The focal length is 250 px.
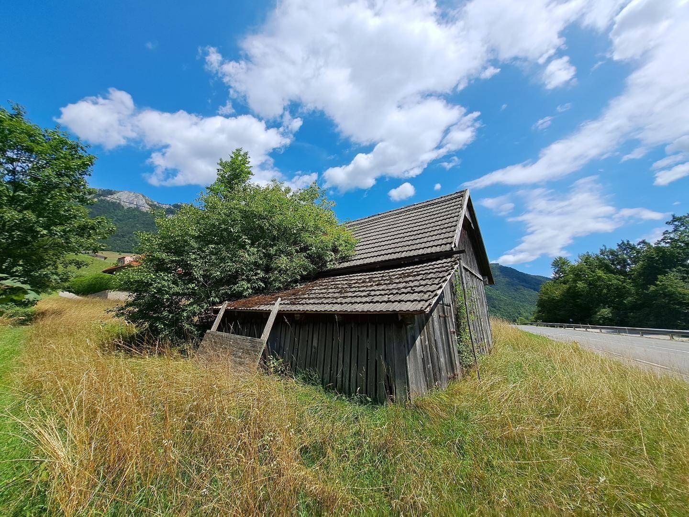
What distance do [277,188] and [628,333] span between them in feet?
109

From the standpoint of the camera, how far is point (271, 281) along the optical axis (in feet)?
28.6

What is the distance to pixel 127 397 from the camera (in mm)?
3391

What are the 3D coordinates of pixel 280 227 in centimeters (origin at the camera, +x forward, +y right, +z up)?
(913, -233, 112)

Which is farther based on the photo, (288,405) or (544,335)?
(544,335)

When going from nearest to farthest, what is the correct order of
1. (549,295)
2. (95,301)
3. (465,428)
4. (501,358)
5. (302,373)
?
(465,428) → (302,373) → (501,358) → (95,301) → (549,295)

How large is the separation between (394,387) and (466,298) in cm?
412

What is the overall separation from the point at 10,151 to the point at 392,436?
1835cm

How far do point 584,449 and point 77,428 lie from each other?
640cm

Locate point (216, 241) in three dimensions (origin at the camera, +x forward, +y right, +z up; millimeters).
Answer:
(9258, -4692, 640)

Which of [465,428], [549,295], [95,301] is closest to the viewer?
[465,428]

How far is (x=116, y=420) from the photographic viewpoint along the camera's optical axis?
9.72ft

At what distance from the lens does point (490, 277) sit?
527 inches

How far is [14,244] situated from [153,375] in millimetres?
11661

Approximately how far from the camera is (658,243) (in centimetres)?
3725

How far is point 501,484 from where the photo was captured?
2902 mm

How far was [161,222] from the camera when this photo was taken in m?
9.64

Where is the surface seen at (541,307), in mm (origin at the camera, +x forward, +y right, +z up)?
(50219, 39251, -9753)

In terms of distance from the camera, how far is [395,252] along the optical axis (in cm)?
859

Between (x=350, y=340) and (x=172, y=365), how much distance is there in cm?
382

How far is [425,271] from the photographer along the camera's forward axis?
20.9 feet

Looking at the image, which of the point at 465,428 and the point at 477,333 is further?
the point at 477,333

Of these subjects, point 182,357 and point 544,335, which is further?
point 544,335
